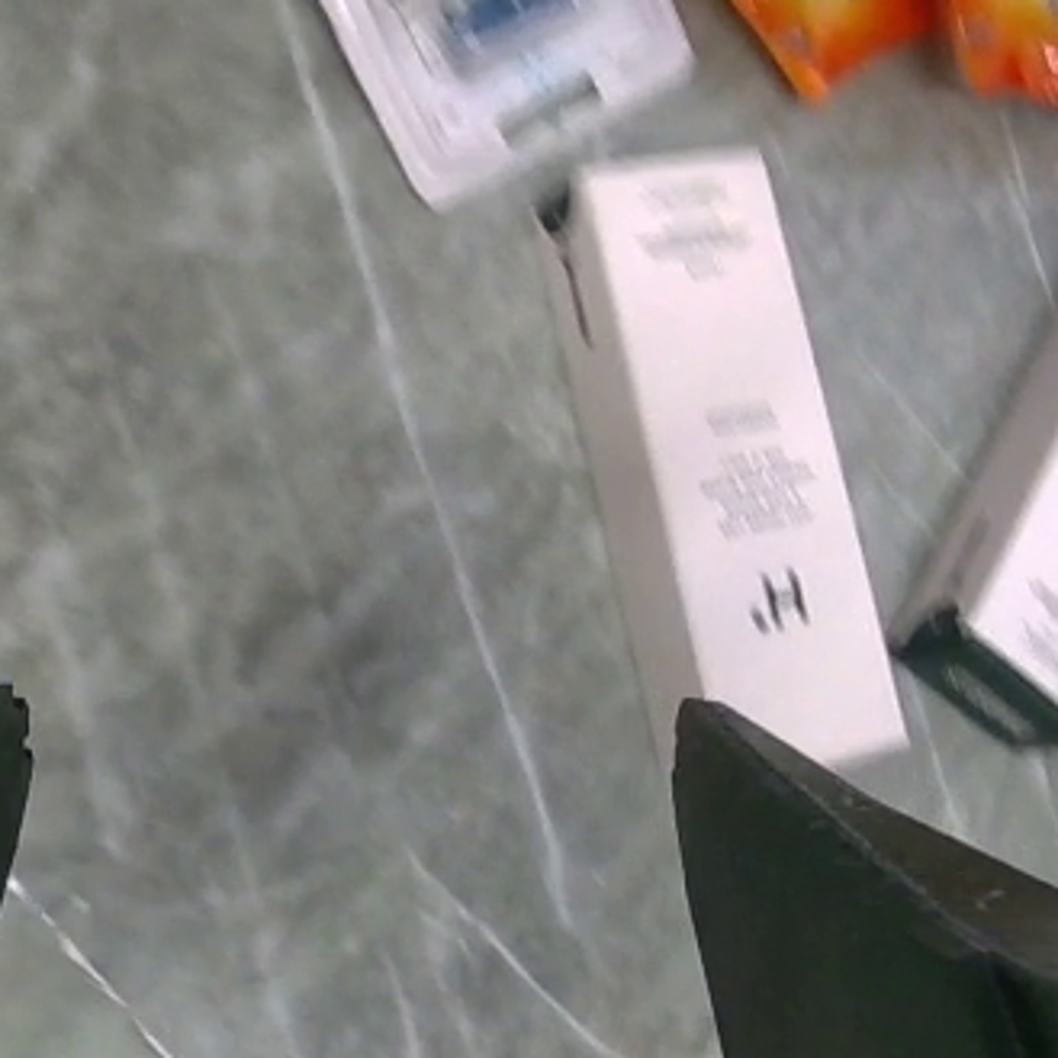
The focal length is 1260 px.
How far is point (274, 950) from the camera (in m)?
0.310
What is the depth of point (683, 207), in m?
0.333
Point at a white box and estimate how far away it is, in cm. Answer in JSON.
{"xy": [693, 364], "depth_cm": 32.8}
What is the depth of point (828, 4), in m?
0.377
